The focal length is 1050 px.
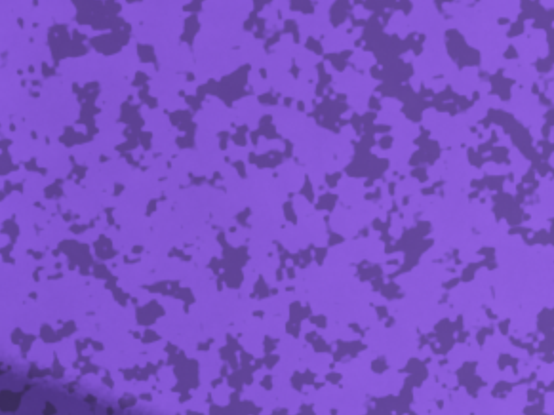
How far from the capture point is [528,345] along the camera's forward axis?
0.14m

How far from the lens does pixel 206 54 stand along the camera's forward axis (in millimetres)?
125

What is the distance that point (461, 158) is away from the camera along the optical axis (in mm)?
130

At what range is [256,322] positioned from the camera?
0.13 m

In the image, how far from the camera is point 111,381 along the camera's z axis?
0.13 m

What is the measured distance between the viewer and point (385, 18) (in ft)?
0.41
